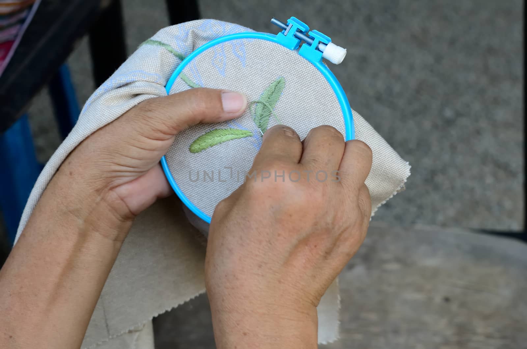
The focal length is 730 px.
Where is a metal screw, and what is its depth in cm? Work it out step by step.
Pixel: (295, 35)
Opposite edges: (271, 19), (312, 42)
Apparent size = sqrt((312 - 271)^2 + (42 - 19)^2) = 47 px
Real size: about 3.1 cm
Depth = focal length * real size / apparent size = 730 * 3.1 / 47 = 48.1 cm
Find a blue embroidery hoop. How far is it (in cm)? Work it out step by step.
Pixel: (289, 43)
Opposite edges: (162, 164), (328, 37)
Apparent size = sqrt((328 - 162)^2 + (164 - 37)^2) = 209 px
Real size: about 13.6 cm
Depth = focal length * real size / apparent size = 730 * 13.6 / 209 = 47.5 cm
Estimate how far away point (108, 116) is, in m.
0.472
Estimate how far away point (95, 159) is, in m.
0.477
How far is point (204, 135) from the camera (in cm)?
49.0
